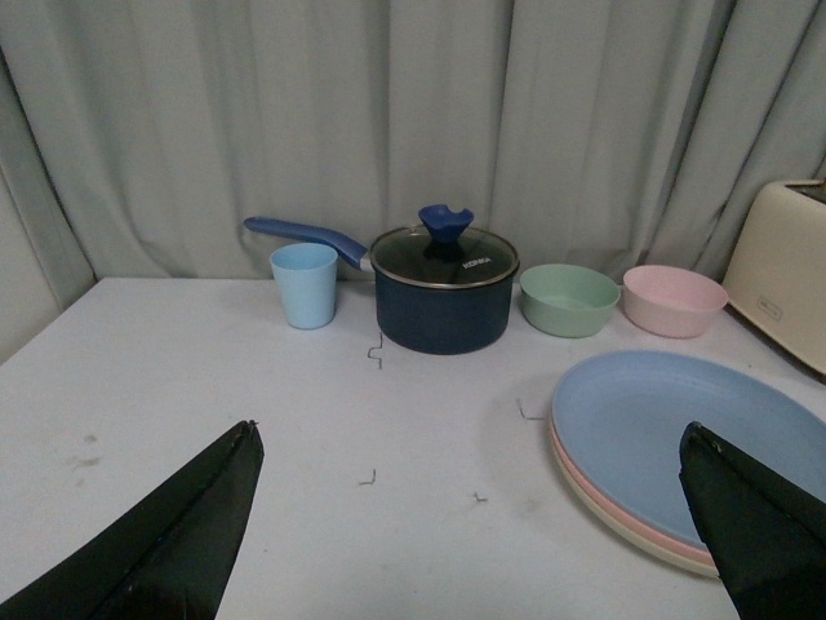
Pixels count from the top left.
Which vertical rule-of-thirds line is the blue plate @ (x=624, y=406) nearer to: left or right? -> right
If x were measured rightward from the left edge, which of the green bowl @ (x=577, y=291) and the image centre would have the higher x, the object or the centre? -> the object
